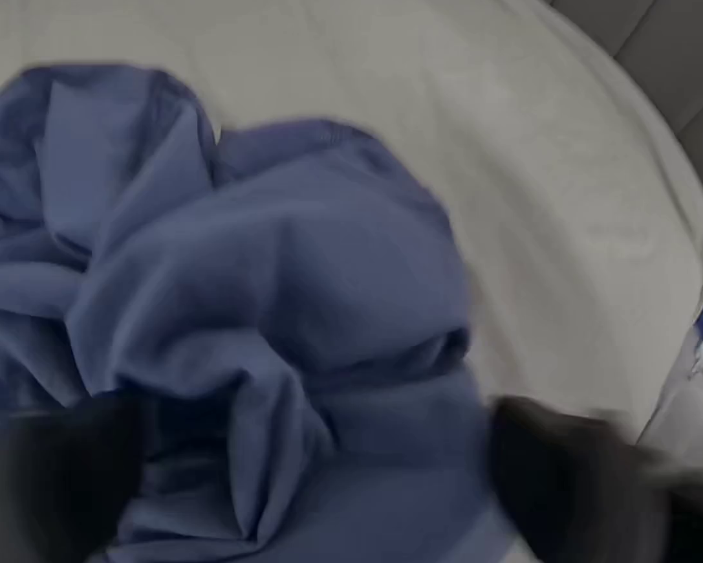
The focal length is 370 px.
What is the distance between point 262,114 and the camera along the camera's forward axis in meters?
0.215

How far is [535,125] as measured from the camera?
0.324 meters

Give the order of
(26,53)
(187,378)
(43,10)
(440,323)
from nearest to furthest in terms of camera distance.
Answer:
(187,378)
(440,323)
(26,53)
(43,10)

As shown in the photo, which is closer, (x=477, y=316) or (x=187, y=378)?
(x=187, y=378)

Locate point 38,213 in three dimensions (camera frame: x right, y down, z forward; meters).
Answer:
(-0.140, -0.025, 0.123)

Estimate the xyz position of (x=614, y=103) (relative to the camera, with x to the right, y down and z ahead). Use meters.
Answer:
(0.406, -0.247, 0.423)

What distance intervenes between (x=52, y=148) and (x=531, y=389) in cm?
28.4

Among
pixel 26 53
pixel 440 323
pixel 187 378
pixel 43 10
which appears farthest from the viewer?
pixel 43 10

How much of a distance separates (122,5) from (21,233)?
10.06 inches

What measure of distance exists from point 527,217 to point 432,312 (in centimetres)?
18.9

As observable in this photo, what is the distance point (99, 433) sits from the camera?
0.214 ft

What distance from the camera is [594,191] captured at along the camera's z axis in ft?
1.033

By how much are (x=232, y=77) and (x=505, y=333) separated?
0.810 ft

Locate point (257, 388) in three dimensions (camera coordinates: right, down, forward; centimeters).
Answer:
(-2.3, 2.7, 8.9)

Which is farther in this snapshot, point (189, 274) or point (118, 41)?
point (118, 41)

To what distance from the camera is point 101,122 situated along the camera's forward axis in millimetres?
133

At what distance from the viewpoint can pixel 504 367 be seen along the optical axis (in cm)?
20.3

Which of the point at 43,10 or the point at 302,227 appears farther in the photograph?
the point at 43,10

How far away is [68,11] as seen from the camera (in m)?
0.201

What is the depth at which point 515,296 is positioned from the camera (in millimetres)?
226

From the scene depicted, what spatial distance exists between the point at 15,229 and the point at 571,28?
0.756 meters

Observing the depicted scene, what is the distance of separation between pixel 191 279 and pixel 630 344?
1.061ft

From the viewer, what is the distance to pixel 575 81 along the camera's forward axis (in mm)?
412
